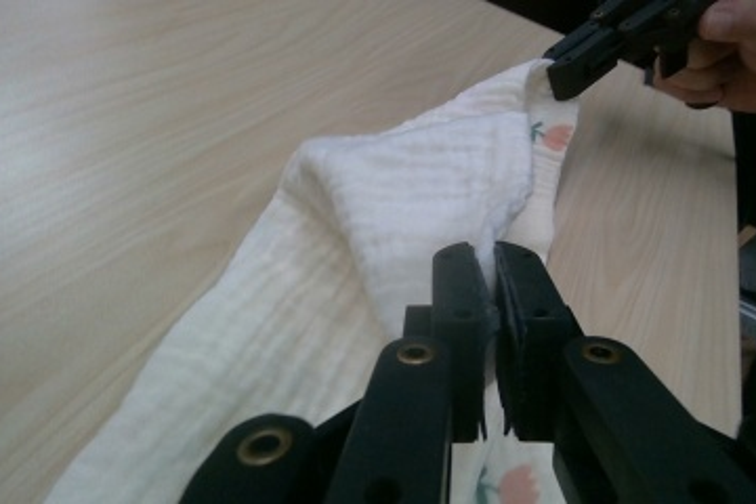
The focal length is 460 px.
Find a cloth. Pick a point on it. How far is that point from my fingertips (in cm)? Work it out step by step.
Where the fingertips would meet: at (477, 282), depth ≈ 11.4 cm
Cloth: at (431, 183), depth ≈ 16.5 cm
Forward = object depth − fingertip depth = 16.5 − 11.4 = 5.1 cm
Right of the fingertips ≈ -1.2 cm
Down from the fingertips ≈ -3.2 cm
Total distance = √(forward² + right² + down²) = √(5.1² + (-1.2)² + (-3.2)²) = 6.1 cm
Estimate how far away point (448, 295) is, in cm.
8.4
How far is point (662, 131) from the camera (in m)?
0.383
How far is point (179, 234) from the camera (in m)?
0.198
